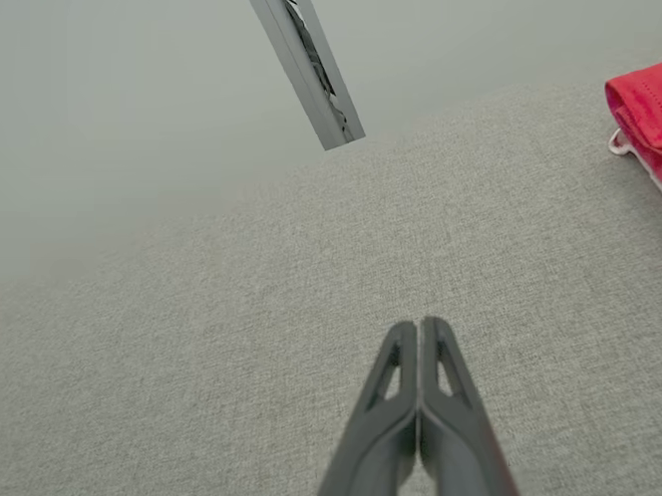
Input: Give me the range from the camera to the point at [653, 397]. (Unit: millimetres)
Output: ~142 mm
Input: Looking at this photo, what's the depth of the point at [353, 193] (millimetres)?
Output: ~331 mm
Input: Tell me how far into the scene the point at [381, 70] sits, measured from the camera. (Unit: millimetres)
Output: ~678 mm
Input: From where the camera stands, is the point at [144, 398] or the point at [246, 37] closer?
Output: the point at [144, 398]
Input: nearer the camera? the point at [26, 368] or the point at [516, 161]
Output: the point at [516, 161]
